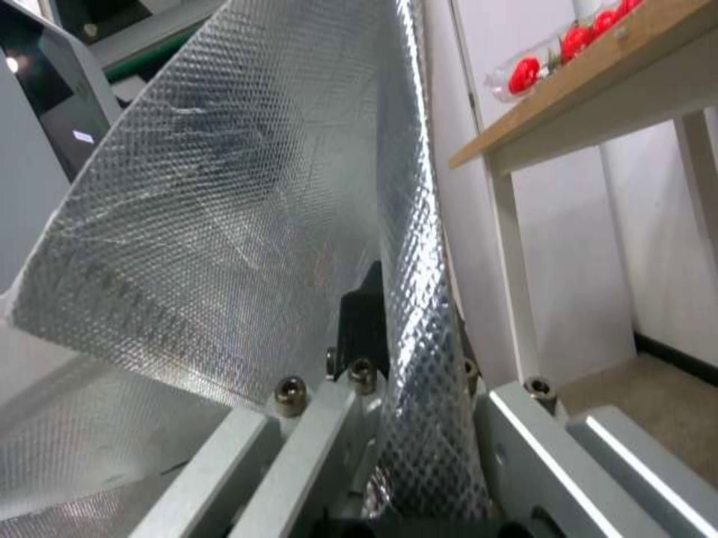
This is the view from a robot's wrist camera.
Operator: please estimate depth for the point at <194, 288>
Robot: Somewhere near 14.6 cm.
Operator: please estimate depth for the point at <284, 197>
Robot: Somewhere near 15.7 cm.
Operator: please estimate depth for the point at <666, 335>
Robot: Somewhere near 121.6 cm.
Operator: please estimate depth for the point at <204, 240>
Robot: Somewhere near 14.4 cm.
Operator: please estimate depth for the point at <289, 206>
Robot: Somewhere near 15.9 cm.
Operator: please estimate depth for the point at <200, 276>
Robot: Somewhere near 14.7 cm.
